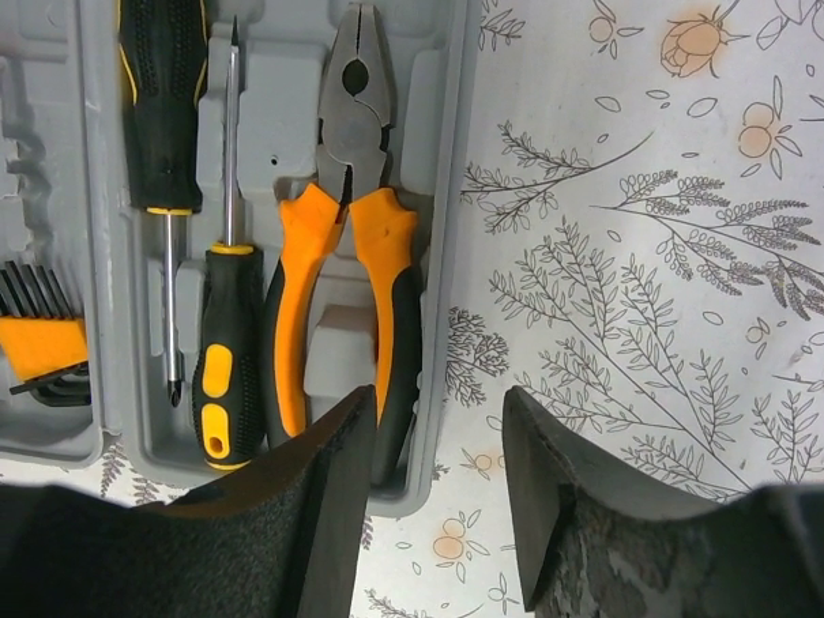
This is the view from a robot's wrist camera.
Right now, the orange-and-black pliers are 9.9 cm from the gripper tips.
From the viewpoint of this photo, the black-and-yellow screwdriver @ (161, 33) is 16.7 cm away.
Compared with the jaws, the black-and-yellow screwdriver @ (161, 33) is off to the left.
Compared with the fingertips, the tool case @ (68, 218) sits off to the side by 14.3 cm to the left.
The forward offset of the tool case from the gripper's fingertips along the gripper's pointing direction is 8.2 cm.
